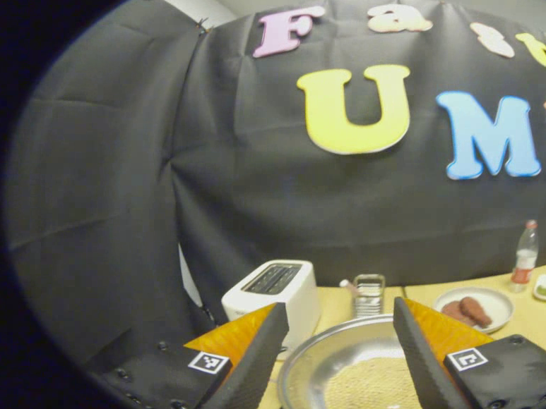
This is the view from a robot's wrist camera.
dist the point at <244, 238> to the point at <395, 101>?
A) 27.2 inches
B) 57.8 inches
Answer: A
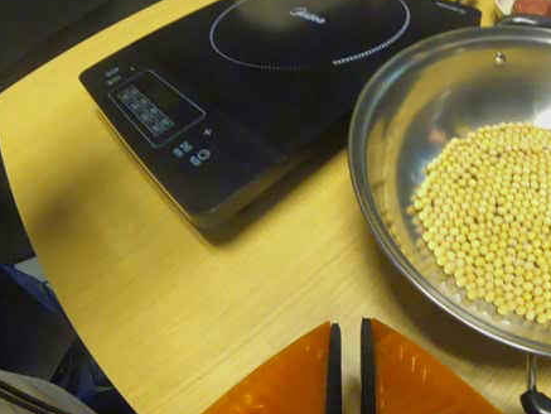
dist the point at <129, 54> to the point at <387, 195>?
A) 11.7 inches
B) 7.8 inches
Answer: A
